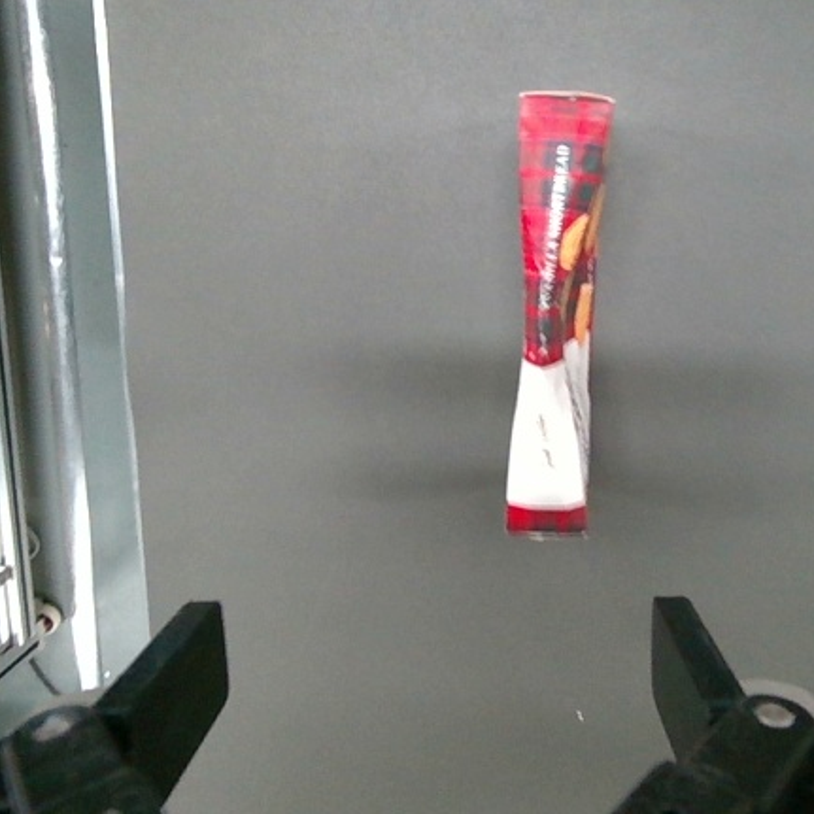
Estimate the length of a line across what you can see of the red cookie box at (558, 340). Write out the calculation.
True size: about 20.5 cm
Edges: (552, 530), (566, 90)
Size in the image = sqrt((566 - 552)^2 + (530 - 90)^2) = 440 px
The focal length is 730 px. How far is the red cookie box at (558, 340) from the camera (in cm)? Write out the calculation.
Depth = focal length * true size / size in the image = 730 * 20.5 / 440 = 34.0 cm
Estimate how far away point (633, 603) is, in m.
0.485
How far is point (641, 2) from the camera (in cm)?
39.9
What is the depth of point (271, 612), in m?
0.508
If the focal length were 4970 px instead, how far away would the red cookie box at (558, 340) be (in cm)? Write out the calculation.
Depth = focal length * true size / size in the image = 4970 * 20.5 / 440 = 231.6 cm
